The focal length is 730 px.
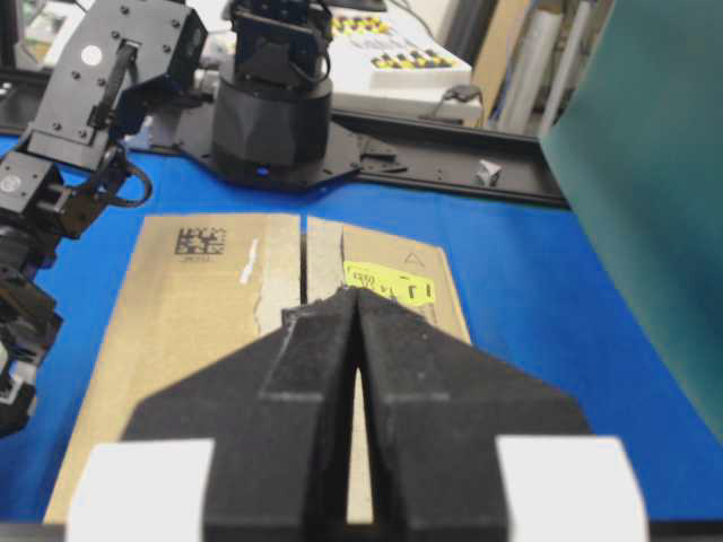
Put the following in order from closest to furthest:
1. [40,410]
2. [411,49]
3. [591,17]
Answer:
[40,410]
[411,49]
[591,17]

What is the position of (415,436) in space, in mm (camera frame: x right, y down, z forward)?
(7, 18, 85)

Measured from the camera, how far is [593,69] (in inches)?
33.56

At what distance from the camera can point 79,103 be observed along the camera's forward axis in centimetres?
39.6

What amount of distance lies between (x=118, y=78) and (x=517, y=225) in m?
0.52

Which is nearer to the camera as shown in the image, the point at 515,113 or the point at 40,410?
the point at 40,410

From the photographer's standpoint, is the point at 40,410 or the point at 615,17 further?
the point at 615,17

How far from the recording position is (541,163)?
3.188ft

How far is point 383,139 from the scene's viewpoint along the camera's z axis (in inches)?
37.21

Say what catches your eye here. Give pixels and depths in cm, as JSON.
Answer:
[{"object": "yellow sticker", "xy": [397, 282], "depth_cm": 47.1}]

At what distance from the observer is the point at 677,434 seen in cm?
57.2

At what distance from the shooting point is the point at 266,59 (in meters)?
0.69

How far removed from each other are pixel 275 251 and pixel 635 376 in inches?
13.62

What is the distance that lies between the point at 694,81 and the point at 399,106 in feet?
2.02

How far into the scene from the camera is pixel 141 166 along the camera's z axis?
0.76 m

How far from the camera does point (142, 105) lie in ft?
1.40

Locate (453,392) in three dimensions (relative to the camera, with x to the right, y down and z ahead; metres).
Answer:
(0.013, 0.015, 0.096)

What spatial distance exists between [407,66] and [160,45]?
3.003ft
